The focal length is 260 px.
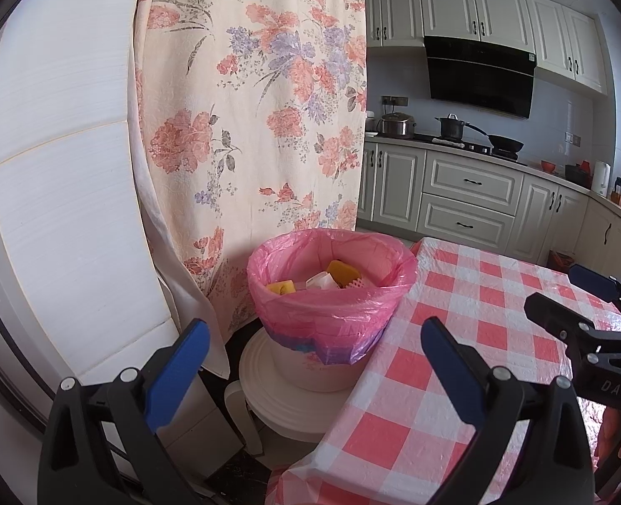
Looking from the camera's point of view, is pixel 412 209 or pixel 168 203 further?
pixel 412 209

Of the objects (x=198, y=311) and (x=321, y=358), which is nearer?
(x=321, y=358)

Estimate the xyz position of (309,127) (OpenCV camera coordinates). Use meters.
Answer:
(-0.004, -0.283, 0.535)

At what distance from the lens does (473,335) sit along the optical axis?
32.2 centimetres

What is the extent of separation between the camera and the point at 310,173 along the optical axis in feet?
1.900

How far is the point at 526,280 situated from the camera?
42.8 centimetres

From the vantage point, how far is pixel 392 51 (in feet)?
5.321

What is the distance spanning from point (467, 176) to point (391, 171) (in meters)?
0.574

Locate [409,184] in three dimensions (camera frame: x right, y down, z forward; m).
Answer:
(0.732, -0.500, 1.758)

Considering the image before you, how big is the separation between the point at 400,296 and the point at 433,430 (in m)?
0.179

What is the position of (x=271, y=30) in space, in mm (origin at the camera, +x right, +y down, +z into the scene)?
(-79, -434, 360)

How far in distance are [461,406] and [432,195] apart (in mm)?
1878

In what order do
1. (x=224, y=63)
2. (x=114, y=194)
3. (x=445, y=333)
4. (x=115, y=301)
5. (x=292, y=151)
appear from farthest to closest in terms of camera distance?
(x=292, y=151)
(x=224, y=63)
(x=115, y=301)
(x=114, y=194)
(x=445, y=333)

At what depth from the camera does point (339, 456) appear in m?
0.198

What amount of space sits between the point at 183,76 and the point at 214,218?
0.232 meters

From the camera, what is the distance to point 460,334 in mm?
329

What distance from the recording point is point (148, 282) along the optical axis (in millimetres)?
315

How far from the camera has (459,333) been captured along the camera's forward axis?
0.332 meters

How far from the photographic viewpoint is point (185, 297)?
1.210 ft

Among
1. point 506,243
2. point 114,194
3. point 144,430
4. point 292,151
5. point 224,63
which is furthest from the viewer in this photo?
point 506,243

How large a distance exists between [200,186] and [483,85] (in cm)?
217.1

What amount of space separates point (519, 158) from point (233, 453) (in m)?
2.593

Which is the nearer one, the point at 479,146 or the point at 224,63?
the point at 224,63
